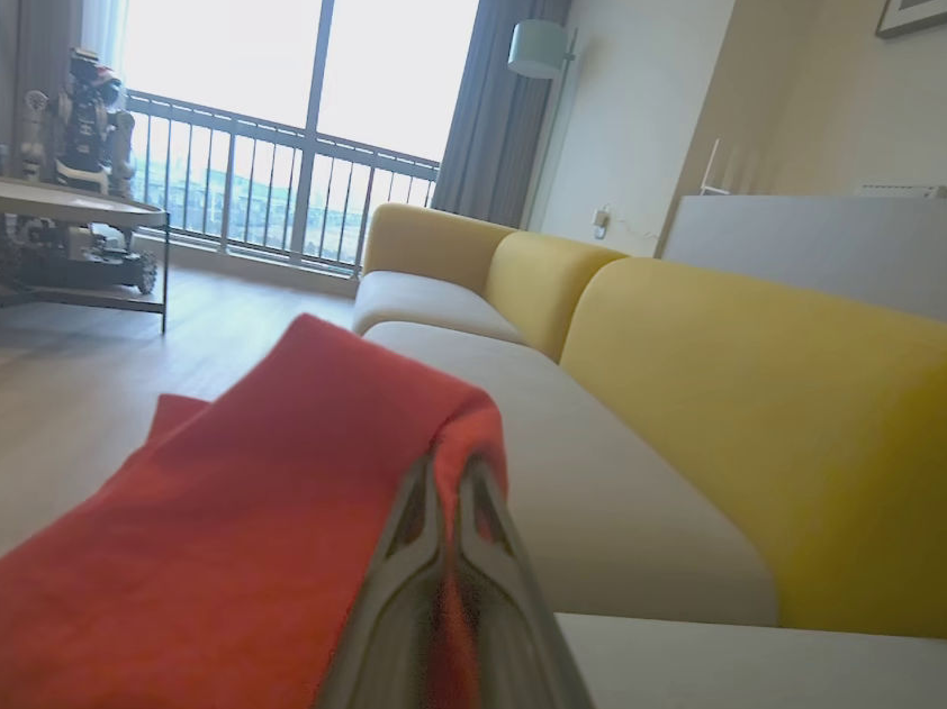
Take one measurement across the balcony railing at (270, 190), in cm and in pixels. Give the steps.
Actual size ≈ 84.8 cm
Edge pixels: (256, 254), (286, 125)
Size in pixels = √((286 - 256)² + (254 - 125)²) = 132 px
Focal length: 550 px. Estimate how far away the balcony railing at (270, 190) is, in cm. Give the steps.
Distance from the camera = focal length · actual size / size in pixels = 550 · 84.8 / 132 = 353.3 cm
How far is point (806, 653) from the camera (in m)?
0.489
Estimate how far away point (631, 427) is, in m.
1.206
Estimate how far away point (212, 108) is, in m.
3.444
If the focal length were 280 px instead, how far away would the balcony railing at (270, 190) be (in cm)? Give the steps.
Distance from the camera = focal length · actual size / size in pixels = 280 · 84.8 / 132 = 179.9 cm
